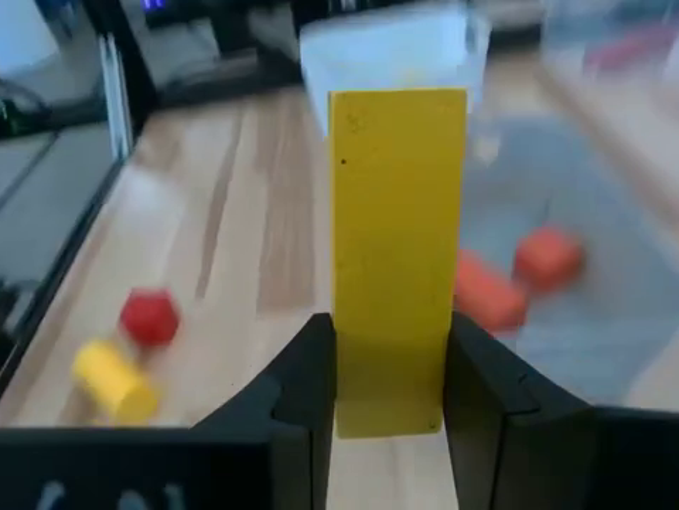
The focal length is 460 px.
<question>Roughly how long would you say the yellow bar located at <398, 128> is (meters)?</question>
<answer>around 0.070 m</answer>
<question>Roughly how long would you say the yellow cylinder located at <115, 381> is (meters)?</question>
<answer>around 0.065 m</answer>
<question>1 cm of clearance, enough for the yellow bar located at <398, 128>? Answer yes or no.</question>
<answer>No</answer>
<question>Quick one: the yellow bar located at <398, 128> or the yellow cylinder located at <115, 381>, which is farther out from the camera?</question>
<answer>The yellow cylinder, it's more distant.</answer>
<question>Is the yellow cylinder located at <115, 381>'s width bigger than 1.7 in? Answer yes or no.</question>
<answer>No</answer>
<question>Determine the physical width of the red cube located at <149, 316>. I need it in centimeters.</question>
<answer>Maybe 3.9 cm.</answer>
